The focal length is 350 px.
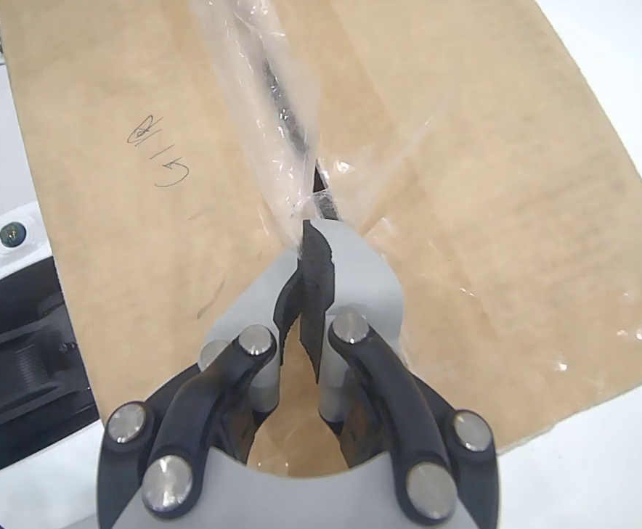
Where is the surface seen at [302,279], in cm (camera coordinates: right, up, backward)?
(-0.7, -0.5, -11.2)

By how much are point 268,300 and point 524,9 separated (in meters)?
0.17

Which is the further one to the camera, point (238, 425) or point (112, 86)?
point (112, 86)

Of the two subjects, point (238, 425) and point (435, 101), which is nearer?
point (238, 425)

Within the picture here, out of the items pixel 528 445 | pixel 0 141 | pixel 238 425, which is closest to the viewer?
pixel 238 425

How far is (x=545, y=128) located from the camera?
0.461ft

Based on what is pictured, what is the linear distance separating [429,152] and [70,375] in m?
0.79

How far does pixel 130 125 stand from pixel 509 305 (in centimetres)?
17.8

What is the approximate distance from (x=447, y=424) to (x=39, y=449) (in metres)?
0.76

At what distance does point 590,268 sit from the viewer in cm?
13.5

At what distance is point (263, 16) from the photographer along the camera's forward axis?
0.15m

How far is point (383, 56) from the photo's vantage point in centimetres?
14.8

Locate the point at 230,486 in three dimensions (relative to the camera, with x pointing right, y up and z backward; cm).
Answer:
(-1.6, -3.8, -5.8)

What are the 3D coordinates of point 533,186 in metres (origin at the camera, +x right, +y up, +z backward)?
(0.085, 0.031, -0.139)

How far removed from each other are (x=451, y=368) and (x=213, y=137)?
5.37 inches

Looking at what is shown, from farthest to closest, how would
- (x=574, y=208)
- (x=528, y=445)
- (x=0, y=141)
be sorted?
(x=0, y=141), (x=528, y=445), (x=574, y=208)

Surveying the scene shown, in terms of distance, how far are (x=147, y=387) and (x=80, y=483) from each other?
2.093 ft

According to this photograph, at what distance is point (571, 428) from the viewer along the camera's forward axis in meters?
0.29

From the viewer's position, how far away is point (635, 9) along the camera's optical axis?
0.31 m

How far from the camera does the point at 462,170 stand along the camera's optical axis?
0.14 m

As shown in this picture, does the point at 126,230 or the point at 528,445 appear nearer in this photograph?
the point at 126,230

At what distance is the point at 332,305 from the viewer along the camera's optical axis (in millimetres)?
94

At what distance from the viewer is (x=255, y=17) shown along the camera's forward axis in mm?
152
